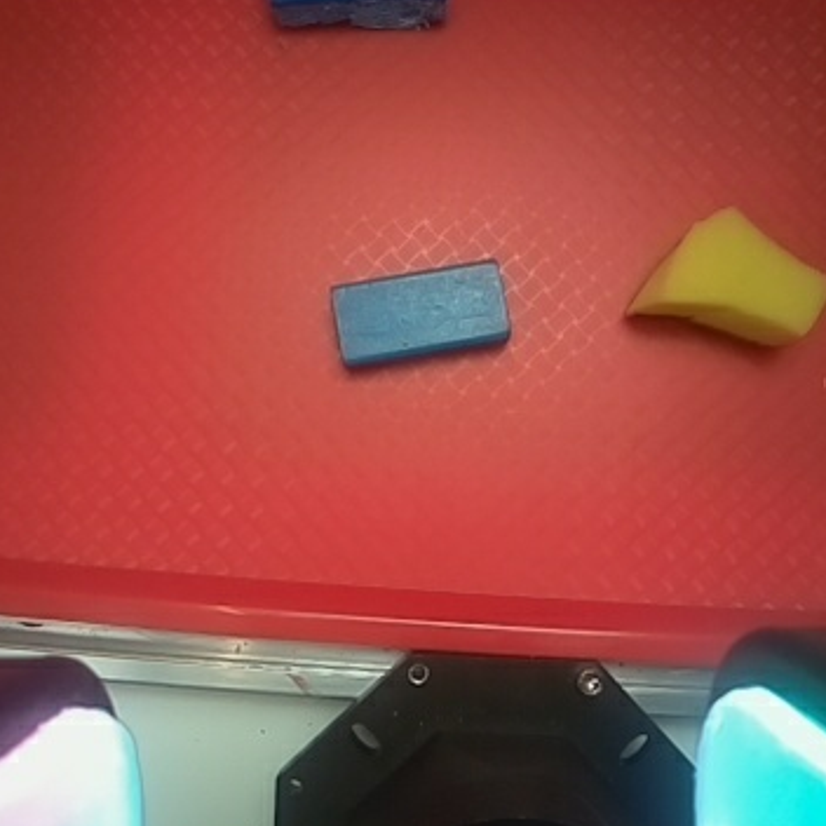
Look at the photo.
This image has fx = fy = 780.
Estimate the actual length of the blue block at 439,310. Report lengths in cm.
about 6.1 cm
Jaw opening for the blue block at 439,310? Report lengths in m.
about 0.030 m
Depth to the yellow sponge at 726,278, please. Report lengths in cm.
about 26.6 cm
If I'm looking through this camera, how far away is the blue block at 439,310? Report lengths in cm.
about 28.0 cm
